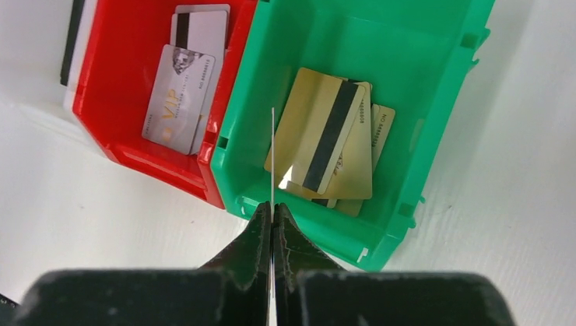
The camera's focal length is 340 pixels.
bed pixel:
bed not found
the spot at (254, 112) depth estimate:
21.8 cm
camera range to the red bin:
25.5 cm
